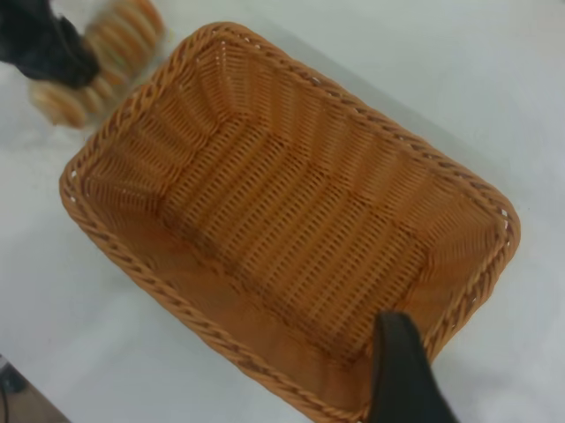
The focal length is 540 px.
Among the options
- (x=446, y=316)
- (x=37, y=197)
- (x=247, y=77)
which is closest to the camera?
(x=446, y=316)

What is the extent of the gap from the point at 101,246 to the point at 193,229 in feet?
0.320

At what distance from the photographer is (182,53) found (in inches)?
16.43

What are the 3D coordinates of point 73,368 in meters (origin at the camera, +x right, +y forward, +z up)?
(-0.170, 0.451, -0.128)

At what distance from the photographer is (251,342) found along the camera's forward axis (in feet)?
1.207

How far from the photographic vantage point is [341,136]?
42.8 centimetres

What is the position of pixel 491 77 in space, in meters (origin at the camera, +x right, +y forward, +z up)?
(0.193, 0.490, 0.125)

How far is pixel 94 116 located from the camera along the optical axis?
49.4cm

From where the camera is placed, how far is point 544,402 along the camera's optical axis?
0.409 m

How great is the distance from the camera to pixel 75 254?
0.480 meters

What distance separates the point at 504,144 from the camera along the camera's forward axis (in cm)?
47.1

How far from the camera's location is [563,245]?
17.38 inches

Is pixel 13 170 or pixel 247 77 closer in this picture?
pixel 247 77

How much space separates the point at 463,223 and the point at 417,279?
6.5 cm

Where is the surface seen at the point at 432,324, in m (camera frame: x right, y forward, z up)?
(0.100, 0.350, -0.071)

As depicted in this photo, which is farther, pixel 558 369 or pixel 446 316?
pixel 558 369

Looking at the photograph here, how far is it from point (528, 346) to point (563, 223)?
0.351 feet

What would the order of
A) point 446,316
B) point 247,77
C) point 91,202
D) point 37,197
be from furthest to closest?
1. point 37,197
2. point 247,77
3. point 91,202
4. point 446,316

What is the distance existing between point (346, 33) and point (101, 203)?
280 millimetres

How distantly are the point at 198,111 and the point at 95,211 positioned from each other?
0.127m

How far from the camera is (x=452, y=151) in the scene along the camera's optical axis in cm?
47.4

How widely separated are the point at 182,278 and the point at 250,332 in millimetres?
65

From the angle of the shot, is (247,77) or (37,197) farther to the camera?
(37,197)
